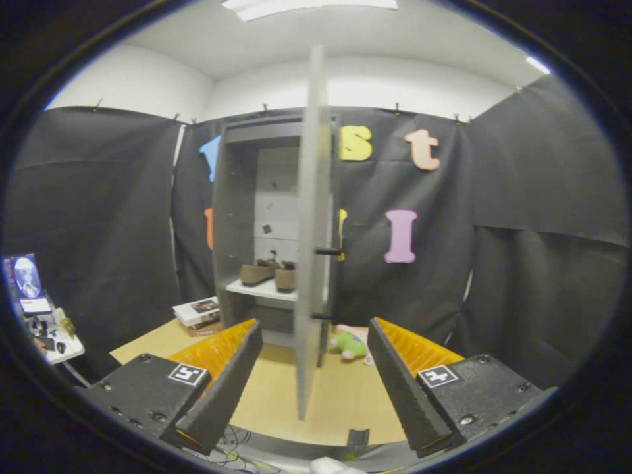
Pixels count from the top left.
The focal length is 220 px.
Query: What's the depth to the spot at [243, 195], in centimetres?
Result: 80.2 centimetres
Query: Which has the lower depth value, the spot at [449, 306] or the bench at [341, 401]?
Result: the bench at [341, 401]
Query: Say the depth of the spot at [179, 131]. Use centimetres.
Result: 112.1 centimetres
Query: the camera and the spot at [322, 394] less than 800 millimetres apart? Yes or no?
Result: yes
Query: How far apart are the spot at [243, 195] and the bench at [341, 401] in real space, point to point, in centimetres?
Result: 90.2 centimetres
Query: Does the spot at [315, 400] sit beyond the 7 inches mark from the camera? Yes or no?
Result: yes
